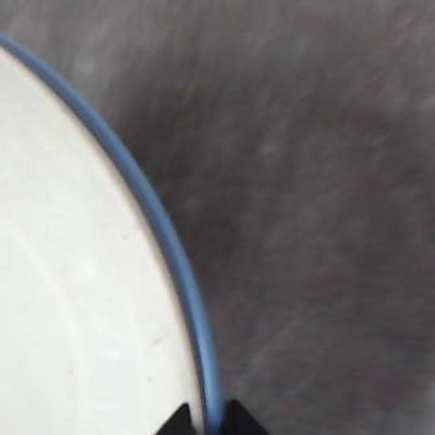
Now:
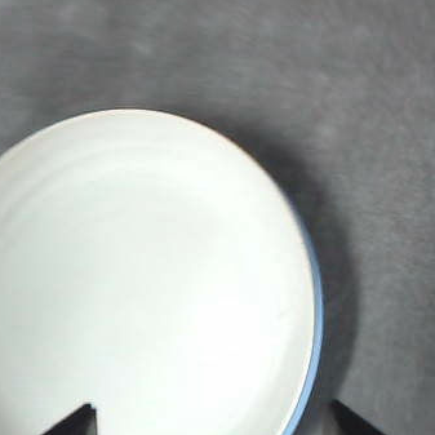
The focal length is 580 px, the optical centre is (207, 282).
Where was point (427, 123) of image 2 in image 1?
[373, 130]
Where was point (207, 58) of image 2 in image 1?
[142, 74]
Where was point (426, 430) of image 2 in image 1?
out of view
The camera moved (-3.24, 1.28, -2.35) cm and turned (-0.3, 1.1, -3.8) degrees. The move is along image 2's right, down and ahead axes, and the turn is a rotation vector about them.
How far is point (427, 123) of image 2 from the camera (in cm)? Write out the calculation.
In image 1: (373, 130)
Lens distortion: small
With the camera's turn undone = (373, 130) rotated by (0.3, -1.1, 3.8) degrees = (371, 139)
Disparity in x = 371 - 427 = -56 px
Pixels from centre = 371 - 207 = 164 px
Depth = (focal length × move right - pixels from centre × move ahead) / disparity = (580 × (-3.24) - 164 × (-2.35)) / (-56) = (-1879.2 - (-385.4)) / (-56) = -1493.8 / (-56) = 26.7 cm
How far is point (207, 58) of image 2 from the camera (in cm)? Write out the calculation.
In image 1: (142, 74)
Lens distortion: small
With the camera's turn undone = (142, 74) rotated by (0.3, -1.1, 3.8) degrees = (145, 66)
Disparity in x = 145 - 207 = -62 px
Pixels from centre = 145 - 207 = -62 px
Depth = (focal length × move right - pixels from centre × move ahead) / disparity = (580 × (-3.24) - (-62) × (-2.35)) / (-62) = (-1879.2 - 145.7) / (-62) = -2024.9 / (-62) = 32.7 cm
